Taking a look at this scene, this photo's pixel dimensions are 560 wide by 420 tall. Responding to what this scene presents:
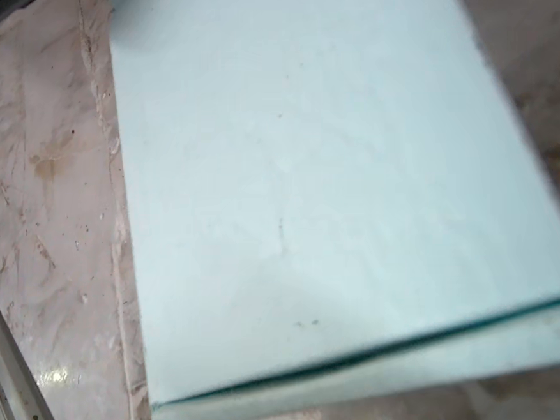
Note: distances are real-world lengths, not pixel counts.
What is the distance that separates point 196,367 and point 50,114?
0.777 ft

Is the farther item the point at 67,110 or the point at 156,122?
the point at 67,110

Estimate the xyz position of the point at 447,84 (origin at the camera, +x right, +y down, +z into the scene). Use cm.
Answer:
(3.0, -2.1, 8.7)

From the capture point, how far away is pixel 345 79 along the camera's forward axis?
0.099 m

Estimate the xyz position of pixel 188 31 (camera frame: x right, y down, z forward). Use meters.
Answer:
(-0.029, -0.051, 0.135)

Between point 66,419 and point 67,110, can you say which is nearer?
point 66,419

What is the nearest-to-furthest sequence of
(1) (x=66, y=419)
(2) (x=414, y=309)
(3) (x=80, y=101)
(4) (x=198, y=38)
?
(2) (x=414, y=309) → (4) (x=198, y=38) → (1) (x=66, y=419) → (3) (x=80, y=101)

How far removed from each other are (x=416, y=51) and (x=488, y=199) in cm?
3.2

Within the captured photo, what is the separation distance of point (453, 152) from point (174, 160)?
7.6 cm

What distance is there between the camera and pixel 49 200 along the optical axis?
253 millimetres

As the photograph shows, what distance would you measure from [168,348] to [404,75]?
0.274ft

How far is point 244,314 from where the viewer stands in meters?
0.101

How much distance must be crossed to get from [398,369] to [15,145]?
0.322 m

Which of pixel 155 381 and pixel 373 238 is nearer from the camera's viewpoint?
pixel 373 238

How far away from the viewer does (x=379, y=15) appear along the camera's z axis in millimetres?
98

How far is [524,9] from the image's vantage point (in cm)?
12.4

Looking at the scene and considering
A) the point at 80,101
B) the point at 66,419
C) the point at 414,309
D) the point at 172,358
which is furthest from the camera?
the point at 80,101

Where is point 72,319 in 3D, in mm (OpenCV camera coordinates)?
(-112, 55, 213)

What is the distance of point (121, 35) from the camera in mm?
158

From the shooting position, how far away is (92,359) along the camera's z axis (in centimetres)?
19.6

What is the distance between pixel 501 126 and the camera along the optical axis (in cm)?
8.1

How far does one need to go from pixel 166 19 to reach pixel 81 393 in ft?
0.545

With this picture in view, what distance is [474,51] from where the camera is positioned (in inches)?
3.38
